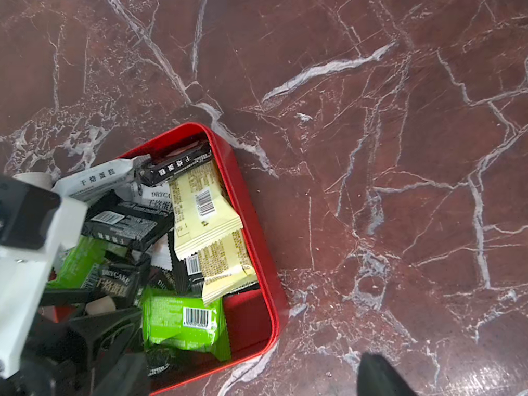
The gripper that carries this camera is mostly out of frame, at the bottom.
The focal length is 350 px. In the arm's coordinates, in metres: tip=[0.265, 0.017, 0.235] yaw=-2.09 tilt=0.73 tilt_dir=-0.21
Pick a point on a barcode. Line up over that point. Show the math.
Barcode: pixel (194, 316)
Where the gripper would land: (321, 293)
Error right in the image ≈ -0.102 m
Error up in the image ≈ -0.017 m
Image right, in the arm's axes = (cos(yaw), sin(yaw)) = (cos(-2.09), sin(-2.09)) = (-0.496, -0.868)
Image up, in the arm's axes = (-sin(yaw), cos(yaw)) = (0.868, -0.496)
Move = error right × image right + error up × image up = -0.102 × (-0.496, -0.868) + (-0.017) × (0.868, -0.496) = (0.036, 0.097) m
New position = tip + move = (0.265, 0.017) + (0.036, 0.097) = (0.301, 0.114) m
Distance to move = √(0.036² + 0.097²) = 0.103 m
Lined up already (within 0.02 m)? 0.103 ≥ 0.02, so no
